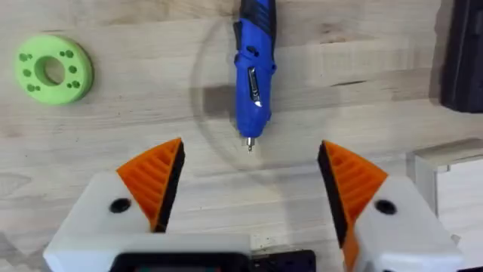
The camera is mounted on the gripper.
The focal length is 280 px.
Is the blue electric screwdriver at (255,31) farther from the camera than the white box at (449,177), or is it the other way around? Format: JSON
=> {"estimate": "white box"}
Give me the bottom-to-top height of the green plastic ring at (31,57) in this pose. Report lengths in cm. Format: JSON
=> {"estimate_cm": 2}
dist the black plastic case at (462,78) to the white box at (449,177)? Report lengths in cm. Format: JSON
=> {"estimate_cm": 14}
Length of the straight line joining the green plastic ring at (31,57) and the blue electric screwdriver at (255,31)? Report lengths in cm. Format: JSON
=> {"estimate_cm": 29}
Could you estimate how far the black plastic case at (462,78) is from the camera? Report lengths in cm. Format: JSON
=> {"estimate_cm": 36}
